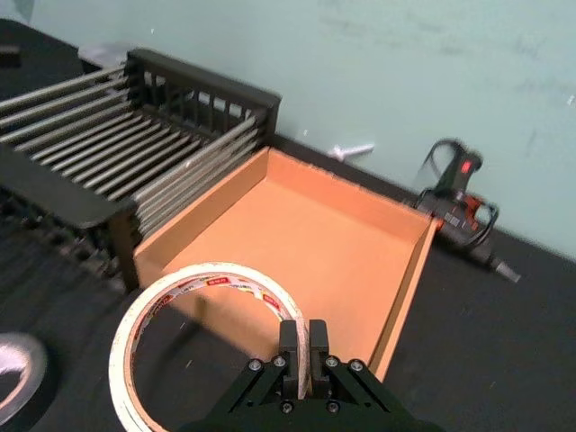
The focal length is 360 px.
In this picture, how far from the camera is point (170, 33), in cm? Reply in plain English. In camera coordinates, point (170, 33) has a depth of 54.3 cm.
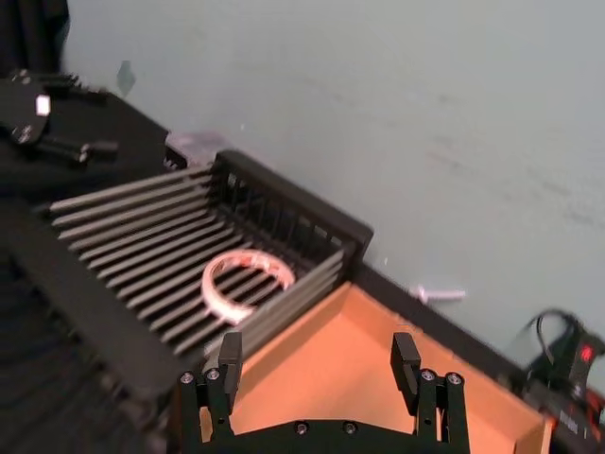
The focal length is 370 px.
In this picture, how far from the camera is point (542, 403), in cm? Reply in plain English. In camera coordinates, point (542, 403) has a depth of 30.8 cm.
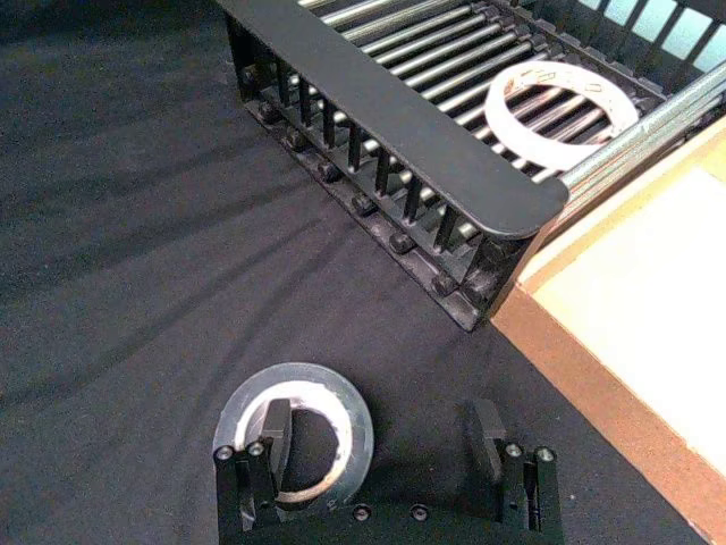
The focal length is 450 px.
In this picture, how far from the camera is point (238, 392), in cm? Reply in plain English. In camera coordinates, point (238, 392) has a depth of 18.1 cm.
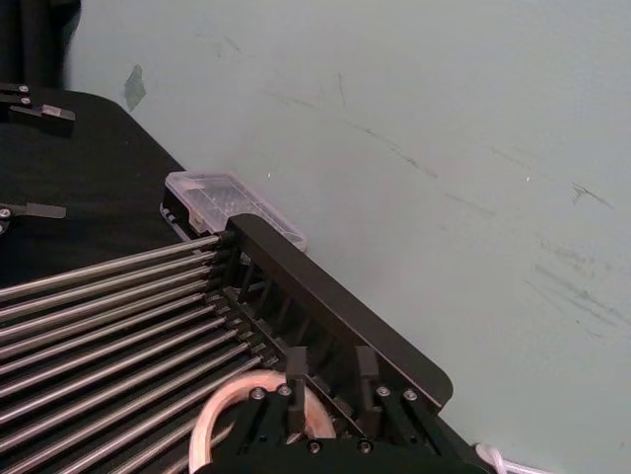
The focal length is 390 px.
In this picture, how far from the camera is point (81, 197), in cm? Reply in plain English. In camera coordinates, point (81, 197) has a depth of 42.7 cm.
